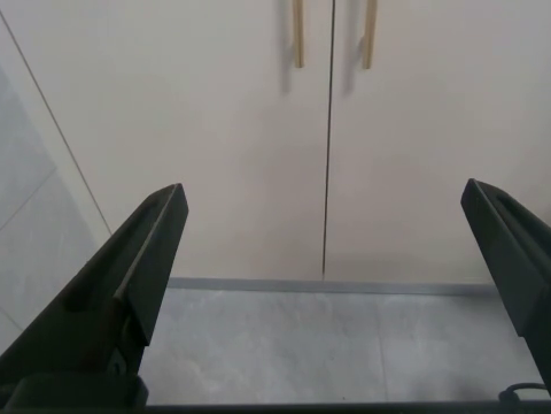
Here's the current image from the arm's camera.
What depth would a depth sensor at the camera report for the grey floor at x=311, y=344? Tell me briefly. About 766 mm.
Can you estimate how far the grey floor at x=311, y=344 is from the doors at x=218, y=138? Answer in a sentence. It comes to 470 mm.
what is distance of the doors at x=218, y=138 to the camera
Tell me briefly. 537 mm or so.
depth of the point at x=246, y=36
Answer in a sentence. Its depth is about 438 mm.
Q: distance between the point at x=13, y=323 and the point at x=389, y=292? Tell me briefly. Around 700 mm, point to point.
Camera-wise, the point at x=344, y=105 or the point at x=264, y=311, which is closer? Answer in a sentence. The point at x=344, y=105 is the nearer one.
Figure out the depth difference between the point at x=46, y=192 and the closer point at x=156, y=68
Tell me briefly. Close to 115 mm.
